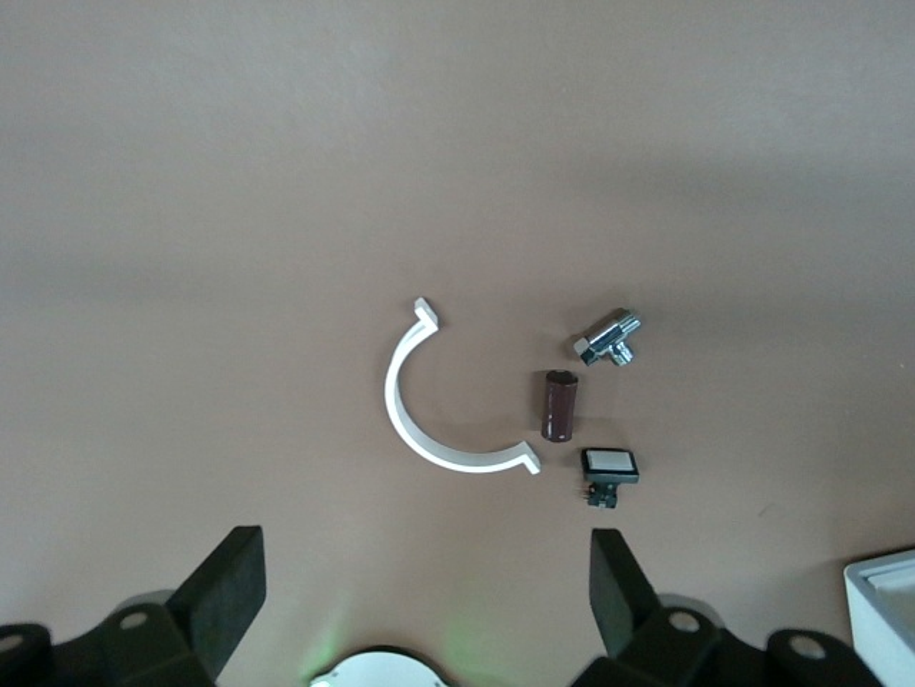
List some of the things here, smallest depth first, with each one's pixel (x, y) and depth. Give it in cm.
silver metal pipe fitting: [606, 339]; 48.0 cm
white curved plastic part: [426, 325]; 48.3 cm
dark brown cylinder: [561, 390]; 49.2 cm

